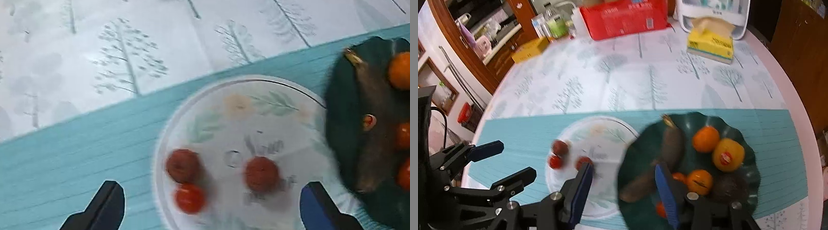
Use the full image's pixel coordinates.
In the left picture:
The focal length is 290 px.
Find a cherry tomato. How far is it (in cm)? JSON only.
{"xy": [190, 198], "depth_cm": 22.8}
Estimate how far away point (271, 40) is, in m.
0.329
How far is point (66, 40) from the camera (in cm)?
34.2
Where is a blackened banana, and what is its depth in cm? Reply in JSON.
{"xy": [379, 126], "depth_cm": 23.8}
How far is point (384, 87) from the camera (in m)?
0.259
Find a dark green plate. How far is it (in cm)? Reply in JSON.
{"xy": [347, 80], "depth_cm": 27.5}
